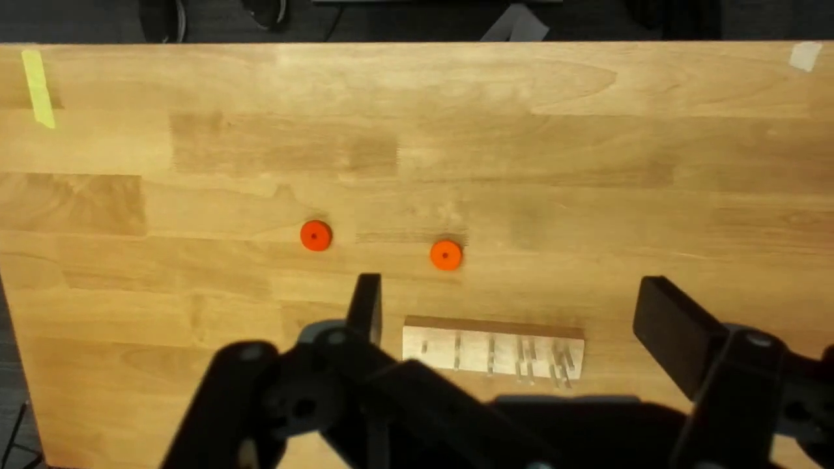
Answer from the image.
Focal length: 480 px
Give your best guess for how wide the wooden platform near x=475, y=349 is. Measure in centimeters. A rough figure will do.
7
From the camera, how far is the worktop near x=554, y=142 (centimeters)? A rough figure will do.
51
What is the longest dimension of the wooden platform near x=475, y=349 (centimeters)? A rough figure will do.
22
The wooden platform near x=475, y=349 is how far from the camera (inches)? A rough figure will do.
23
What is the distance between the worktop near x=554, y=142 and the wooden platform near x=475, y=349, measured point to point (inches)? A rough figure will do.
10
